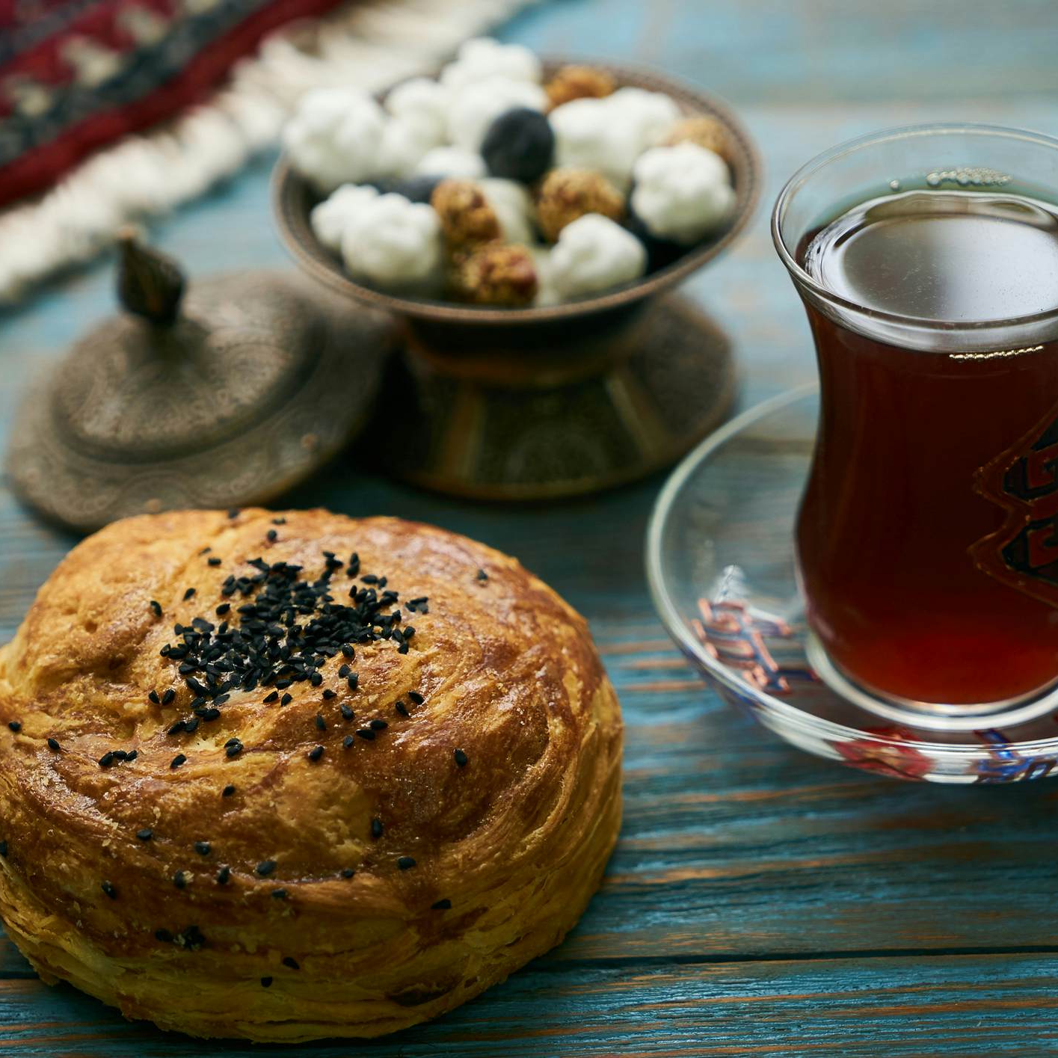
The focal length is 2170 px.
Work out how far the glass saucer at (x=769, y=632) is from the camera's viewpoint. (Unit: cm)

Approximately 39.0cm.

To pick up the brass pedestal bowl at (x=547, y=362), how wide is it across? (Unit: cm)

Around 8.8cm across.

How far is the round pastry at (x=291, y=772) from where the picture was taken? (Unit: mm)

Maybe 339mm.

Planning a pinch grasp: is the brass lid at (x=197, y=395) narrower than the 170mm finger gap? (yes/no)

yes

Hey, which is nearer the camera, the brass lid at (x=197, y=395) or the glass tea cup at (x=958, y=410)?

The glass tea cup sits closer.

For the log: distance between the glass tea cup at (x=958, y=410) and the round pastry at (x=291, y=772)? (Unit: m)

Just about 0.119m.

